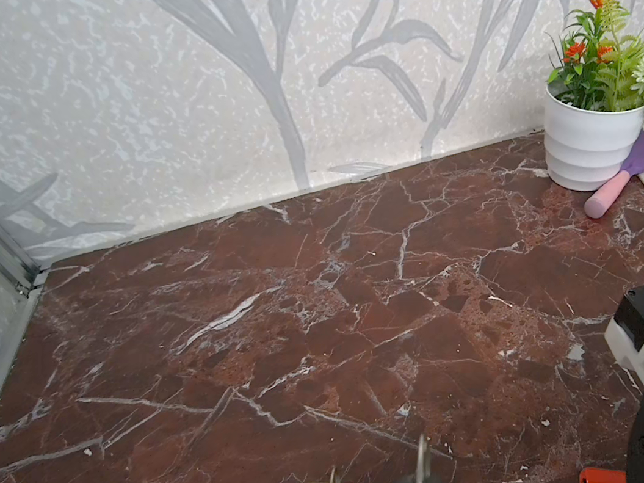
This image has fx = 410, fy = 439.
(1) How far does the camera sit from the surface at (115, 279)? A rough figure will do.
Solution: 588mm
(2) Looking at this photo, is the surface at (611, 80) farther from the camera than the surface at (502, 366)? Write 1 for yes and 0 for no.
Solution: 1
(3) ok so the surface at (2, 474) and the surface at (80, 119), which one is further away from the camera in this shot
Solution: the surface at (80, 119)
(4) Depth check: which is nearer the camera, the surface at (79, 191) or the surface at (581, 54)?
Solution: the surface at (581, 54)
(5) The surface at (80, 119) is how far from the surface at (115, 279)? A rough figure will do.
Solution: 183mm
